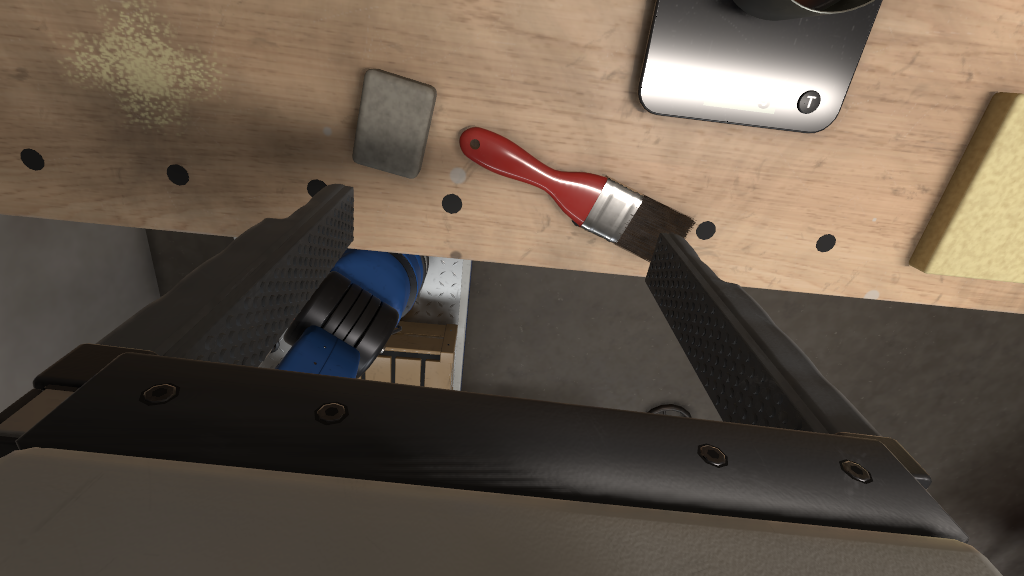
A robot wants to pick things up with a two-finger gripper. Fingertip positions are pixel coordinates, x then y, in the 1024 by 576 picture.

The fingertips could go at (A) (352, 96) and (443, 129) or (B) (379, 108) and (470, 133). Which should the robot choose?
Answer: A

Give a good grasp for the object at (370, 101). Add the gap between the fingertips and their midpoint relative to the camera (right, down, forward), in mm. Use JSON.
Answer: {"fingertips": [[350, 109], [441, 136]], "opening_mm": 77, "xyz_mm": [-96, -137, 402]}

